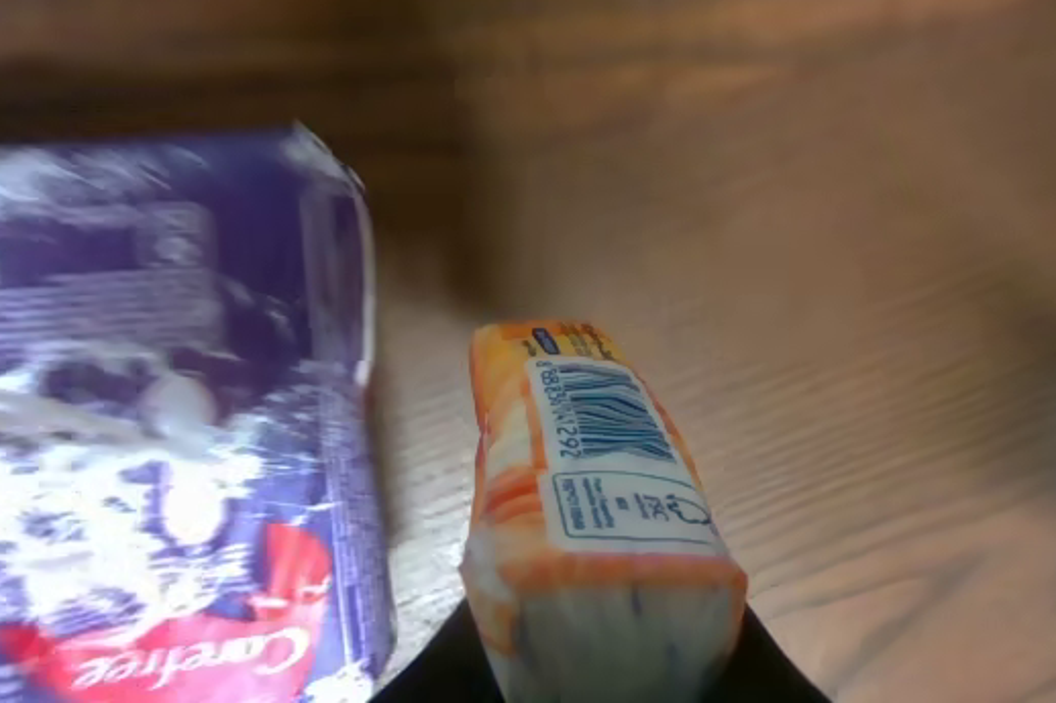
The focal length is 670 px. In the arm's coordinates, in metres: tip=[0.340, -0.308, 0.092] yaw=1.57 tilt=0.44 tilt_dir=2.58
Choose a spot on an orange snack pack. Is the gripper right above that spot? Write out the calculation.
Orange snack pack: pixel (594, 479)
Spot straight below the gripper: (592, 571)
Gap right in the image ≈ -0.004 m
Gap up in the image ≈ 0.018 m
Image right, in the arm's axes = (cos(yaw), sin(yaw)) = (cos(1.57), sin(1.57)) = (0.001, 1.000)
Image up, in the arm's axes = (-sin(yaw), cos(yaw)) = (-1.000, 0.001)
Move = gap right · image right + gap up · image up = -0.004 · (0.001, 1.000) + 0.018 · (-1.000, 0.001) = (-0.018, -0.004) m
Target = tip + move = (0.340, -0.308) + (-0.018, -0.004) = (0.322, -0.312) m
Distance to move = √((-0.018)² + (-0.004)²) = 0.018 m
Lined up (within 0.02 m)? 0.018 < 0.02, so yes
